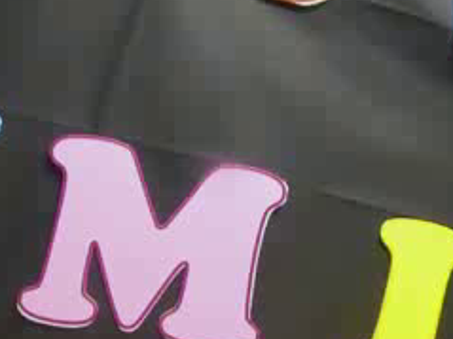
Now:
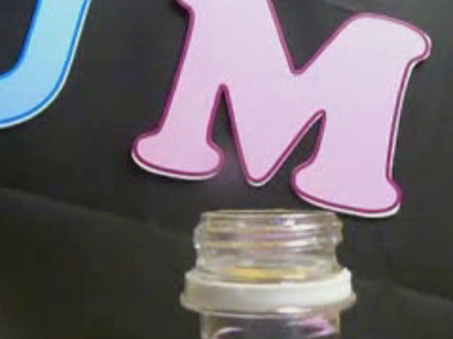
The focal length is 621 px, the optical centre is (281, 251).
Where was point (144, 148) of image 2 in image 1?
[28, 301]
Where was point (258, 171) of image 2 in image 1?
[129, 319]
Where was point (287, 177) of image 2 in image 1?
[154, 323]
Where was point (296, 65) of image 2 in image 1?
[160, 220]
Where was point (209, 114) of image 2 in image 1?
[83, 269]
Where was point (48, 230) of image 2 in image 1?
out of view
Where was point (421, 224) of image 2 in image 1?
out of view
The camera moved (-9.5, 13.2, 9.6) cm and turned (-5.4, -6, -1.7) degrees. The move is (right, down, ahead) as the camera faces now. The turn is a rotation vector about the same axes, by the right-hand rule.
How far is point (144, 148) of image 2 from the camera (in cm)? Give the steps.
Same point in image 1: (28, 301)
Lens distortion: too large to triangulate
Depth: about 74.3 cm
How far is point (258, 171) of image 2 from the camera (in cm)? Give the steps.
Same point in image 1: (129, 319)
Lens distortion: too large to triangulate
Depth: about 76.0 cm
